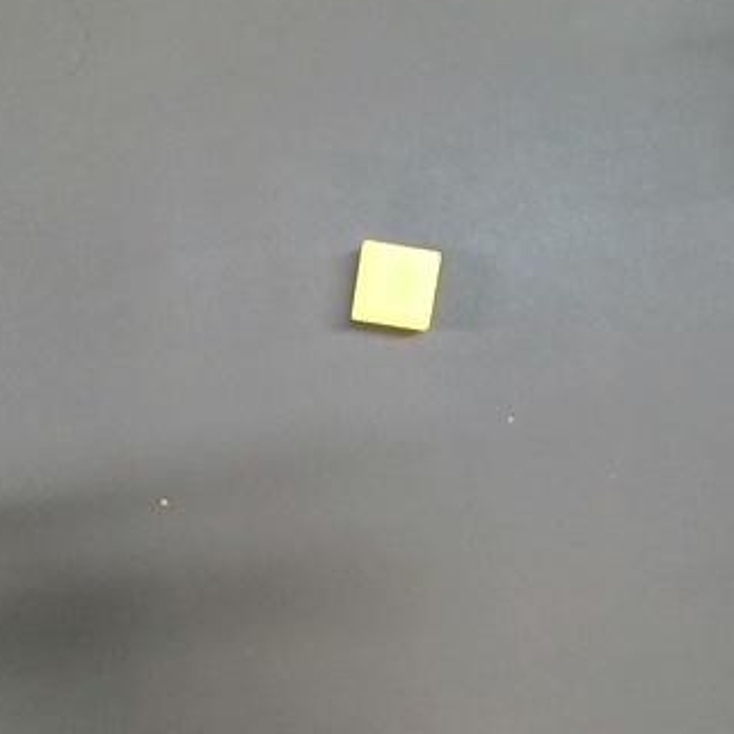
Please work out how wide the yellow block is. Give it in centimeters.
4.8
distance camera the yellow block
Give it in centimeters.
54.0
